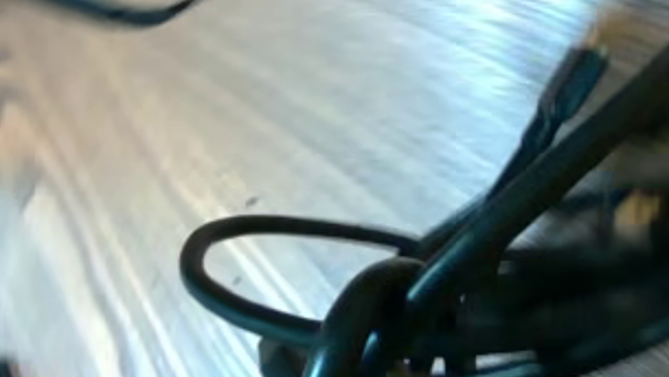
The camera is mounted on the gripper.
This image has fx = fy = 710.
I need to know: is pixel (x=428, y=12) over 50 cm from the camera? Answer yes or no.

No

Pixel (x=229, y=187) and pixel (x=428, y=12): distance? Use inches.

5.2 in

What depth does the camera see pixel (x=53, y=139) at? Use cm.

51.6 cm

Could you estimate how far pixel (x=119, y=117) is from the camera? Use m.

0.446 m

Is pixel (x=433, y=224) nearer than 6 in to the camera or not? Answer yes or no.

No

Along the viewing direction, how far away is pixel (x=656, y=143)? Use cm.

20.4 cm

